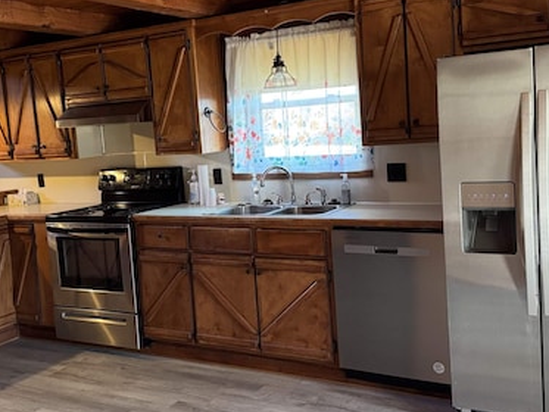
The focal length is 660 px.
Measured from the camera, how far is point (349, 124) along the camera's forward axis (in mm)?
4194

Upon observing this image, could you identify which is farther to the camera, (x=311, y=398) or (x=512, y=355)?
(x=311, y=398)

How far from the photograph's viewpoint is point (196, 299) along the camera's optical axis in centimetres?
419

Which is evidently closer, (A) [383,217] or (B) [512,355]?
(B) [512,355]

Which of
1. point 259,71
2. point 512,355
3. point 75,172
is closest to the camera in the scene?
point 512,355

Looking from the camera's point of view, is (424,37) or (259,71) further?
(259,71)

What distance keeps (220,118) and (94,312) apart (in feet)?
5.27

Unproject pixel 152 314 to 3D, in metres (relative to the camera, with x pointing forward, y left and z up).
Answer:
(4.35, 0.81, -0.72)

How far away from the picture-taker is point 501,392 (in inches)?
124

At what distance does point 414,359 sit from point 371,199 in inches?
42.5

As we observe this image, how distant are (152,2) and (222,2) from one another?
722mm

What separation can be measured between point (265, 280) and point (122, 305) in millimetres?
1094

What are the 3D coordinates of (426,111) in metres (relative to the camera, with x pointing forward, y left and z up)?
(3.69, -0.84, 0.53)

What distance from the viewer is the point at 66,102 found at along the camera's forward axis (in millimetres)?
4842

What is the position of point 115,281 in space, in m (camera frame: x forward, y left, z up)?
(4.43, 1.08, -0.52)

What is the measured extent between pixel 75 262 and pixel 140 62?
58.2 inches

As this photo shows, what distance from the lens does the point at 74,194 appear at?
17.5 ft

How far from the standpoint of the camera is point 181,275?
166 inches

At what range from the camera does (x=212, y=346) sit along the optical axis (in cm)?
420

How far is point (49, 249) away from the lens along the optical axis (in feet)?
15.2

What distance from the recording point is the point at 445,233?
3144mm

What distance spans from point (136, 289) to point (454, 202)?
2.25 meters

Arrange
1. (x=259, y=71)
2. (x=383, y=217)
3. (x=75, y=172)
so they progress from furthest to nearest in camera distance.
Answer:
(x=75, y=172), (x=259, y=71), (x=383, y=217)
